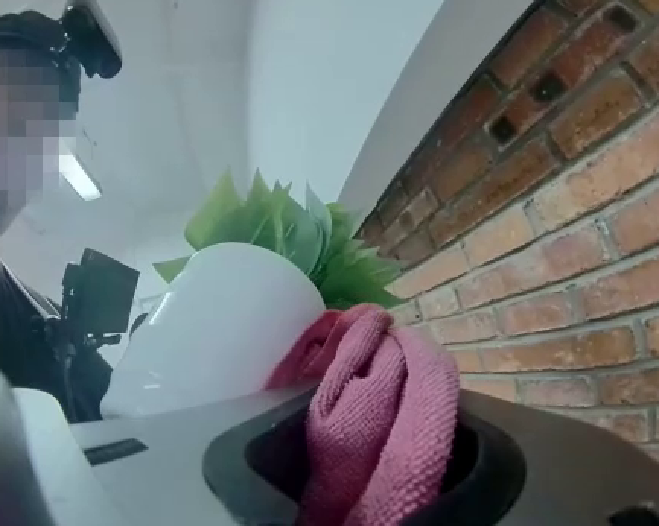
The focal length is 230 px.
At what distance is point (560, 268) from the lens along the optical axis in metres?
0.188

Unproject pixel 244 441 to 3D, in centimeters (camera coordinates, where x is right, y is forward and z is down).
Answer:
(-2.6, 5.4, 5.0)

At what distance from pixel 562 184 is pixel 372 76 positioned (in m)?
0.254

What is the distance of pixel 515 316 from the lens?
256mm

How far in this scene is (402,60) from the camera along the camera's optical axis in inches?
7.04

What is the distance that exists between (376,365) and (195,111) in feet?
7.748

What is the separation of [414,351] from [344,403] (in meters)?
0.033

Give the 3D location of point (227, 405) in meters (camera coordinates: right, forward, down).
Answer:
(-0.038, 0.073, 0.051)

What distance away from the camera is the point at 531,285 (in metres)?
0.227

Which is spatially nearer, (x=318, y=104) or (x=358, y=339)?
(x=358, y=339)

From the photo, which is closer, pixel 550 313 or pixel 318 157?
pixel 550 313

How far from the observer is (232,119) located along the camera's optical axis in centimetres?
182.7

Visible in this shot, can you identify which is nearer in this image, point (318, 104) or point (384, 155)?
point (384, 155)

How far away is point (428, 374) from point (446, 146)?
14.06 inches

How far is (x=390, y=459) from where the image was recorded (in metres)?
0.055

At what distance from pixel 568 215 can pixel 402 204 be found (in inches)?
12.01

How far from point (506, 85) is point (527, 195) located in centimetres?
14.3

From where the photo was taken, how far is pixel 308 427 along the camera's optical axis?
0.073 meters

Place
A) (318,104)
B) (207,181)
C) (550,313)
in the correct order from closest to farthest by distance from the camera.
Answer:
(550,313), (318,104), (207,181)

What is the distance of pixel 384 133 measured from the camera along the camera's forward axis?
10.61 inches

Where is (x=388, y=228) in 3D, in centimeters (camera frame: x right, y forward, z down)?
(13.5, 51.4, -8.0)

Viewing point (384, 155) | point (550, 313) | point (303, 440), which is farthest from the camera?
point (384, 155)

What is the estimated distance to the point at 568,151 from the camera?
0.499 feet
